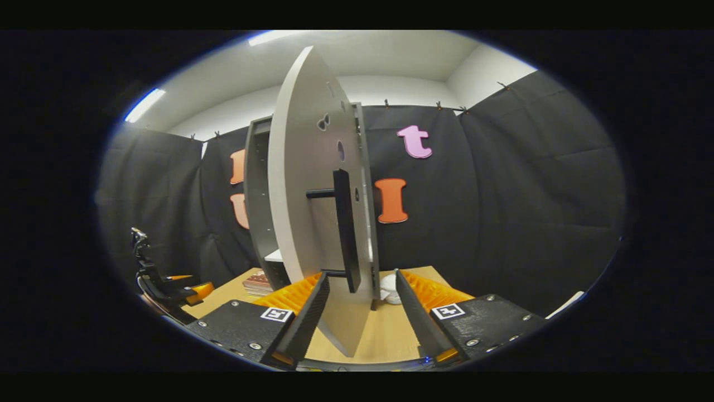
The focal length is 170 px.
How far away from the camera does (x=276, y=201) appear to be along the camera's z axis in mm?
132

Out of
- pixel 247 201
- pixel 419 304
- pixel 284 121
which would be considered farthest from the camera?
pixel 247 201

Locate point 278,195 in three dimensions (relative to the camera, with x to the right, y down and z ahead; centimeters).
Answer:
(-6.8, -1.8, 13.2)

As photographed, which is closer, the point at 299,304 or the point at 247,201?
the point at 299,304

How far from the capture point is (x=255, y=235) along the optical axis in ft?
1.686

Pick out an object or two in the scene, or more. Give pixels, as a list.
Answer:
- door [306, 212]
- black bar handle [346, 229]

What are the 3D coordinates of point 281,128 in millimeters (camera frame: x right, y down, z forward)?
(-69, -89, 123)

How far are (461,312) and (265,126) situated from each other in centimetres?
75.3

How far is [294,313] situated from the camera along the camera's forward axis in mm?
73

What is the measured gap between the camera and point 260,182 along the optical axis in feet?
1.901

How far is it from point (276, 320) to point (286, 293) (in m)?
0.044

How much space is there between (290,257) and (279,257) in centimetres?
50.8

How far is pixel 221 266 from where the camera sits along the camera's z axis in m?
0.799

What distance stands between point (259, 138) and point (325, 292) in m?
0.697

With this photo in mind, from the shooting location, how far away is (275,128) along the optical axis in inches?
4.83

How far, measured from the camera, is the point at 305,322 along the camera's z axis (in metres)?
0.076

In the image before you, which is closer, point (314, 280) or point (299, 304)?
point (299, 304)

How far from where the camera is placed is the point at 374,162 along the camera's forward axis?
2.665ft
